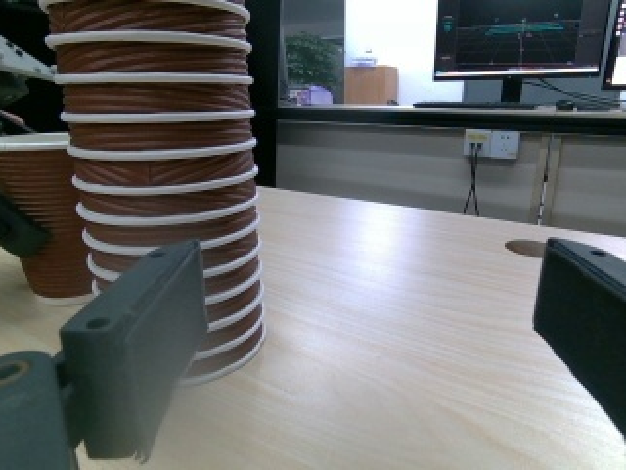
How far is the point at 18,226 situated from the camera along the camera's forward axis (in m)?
0.264

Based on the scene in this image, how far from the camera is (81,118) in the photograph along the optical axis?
17.6 cm

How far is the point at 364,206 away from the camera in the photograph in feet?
1.797

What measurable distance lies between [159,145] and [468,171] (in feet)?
4.513

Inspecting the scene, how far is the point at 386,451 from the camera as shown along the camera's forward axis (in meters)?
0.169

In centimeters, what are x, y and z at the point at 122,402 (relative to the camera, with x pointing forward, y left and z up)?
(6.8, 3.0, -2.6)

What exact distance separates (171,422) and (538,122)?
130.6cm

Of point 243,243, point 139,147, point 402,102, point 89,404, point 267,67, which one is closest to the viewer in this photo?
point 89,404

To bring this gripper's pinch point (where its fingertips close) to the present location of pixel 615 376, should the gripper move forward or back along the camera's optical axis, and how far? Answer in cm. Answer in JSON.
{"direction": "back", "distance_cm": 3.9}

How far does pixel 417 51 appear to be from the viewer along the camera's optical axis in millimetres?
4165

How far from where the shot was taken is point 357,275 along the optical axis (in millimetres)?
341

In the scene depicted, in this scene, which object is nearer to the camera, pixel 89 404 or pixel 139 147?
pixel 89 404

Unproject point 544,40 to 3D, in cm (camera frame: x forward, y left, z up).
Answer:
(147.2, -83.1, 69.8)

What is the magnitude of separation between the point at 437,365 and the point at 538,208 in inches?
50.29

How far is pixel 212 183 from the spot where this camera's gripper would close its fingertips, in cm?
10.3

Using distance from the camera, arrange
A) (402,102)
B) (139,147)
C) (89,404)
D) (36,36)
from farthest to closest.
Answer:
(402,102) > (36,36) > (139,147) > (89,404)

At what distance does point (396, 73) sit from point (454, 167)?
3233 millimetres

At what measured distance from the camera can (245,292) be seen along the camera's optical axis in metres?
0.222

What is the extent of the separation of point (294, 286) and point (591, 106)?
146.1cm

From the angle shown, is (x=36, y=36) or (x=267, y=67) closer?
(x=36, y=36)

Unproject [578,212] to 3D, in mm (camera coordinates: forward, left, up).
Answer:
(1249, -807, 69)

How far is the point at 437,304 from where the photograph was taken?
288 millimetres

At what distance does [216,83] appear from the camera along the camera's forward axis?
18.5 centimetres

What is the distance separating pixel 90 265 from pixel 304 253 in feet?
0.678

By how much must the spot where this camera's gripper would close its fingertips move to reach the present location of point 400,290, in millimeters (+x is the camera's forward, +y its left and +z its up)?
(201, -50, -35)

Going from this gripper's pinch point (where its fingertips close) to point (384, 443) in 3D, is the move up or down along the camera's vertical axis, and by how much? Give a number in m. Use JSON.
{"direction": "down", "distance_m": 0.079}

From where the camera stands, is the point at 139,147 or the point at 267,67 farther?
the point at 267,67
